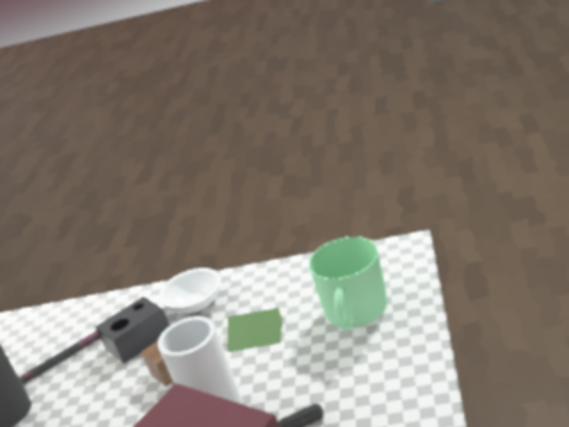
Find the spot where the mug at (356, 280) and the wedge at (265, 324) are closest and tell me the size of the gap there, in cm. 5.3 centimeters.
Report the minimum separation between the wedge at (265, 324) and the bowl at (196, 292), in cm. 5.1 centimeters.
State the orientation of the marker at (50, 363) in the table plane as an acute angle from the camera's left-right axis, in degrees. 35 deg.
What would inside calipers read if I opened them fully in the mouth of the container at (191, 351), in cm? 5.3 centimeters.
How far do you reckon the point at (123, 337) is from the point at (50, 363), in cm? 11.2 centimeters.
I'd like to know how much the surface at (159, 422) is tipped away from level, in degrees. 0 deg.
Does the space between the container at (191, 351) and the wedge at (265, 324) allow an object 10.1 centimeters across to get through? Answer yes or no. No.
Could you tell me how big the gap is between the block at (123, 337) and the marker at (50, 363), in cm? 2.0 centimeters.
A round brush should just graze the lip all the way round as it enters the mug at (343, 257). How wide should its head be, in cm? 8.3 centimeters.
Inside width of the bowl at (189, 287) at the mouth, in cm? 7.6 centimeters.
